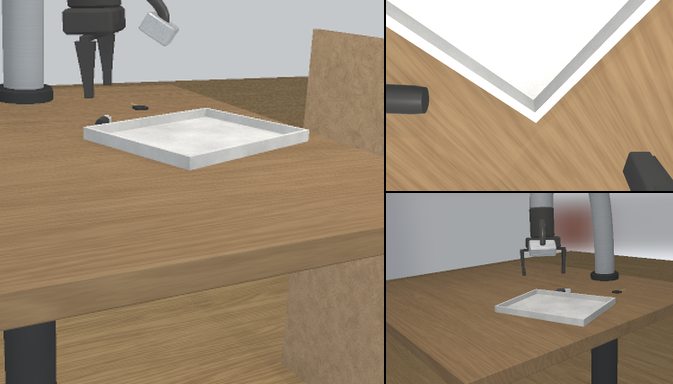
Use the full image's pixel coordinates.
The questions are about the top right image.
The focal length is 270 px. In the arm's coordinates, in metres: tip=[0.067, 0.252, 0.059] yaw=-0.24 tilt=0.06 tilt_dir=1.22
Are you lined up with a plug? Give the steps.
Plug: at (391, 98)
Going straight down, the gripper lands at: (493, 83)
Error right in the picture ≈ -0.048 m
Error up in the picture ≈ -0.001 m
Picture right, in the arm's axes = (cos(yaw), sin(yaw)) = (cos(-0.24), sin(-0.24)) = (0.971, -0.238)
Picture up, in the arm's axes = (-sin(yaw), cos(yaw)) = (0.238, 0.971)
Move = error right × picture right + error up × picture up = -0.048 × (0.971, -0.238) + (-0.001) × (0.238, 0.971) = (-0.047, 0.010) m
Target = tip + move = (0.067, 0.252) + (-0.047, 0.010) = (0.020, 0.262) m
Length of the move = √((-0.047)² + 0.010²) = 0.048 m
Lined up (within 0.02 m)? 0.048 ≥ 0.02, so no
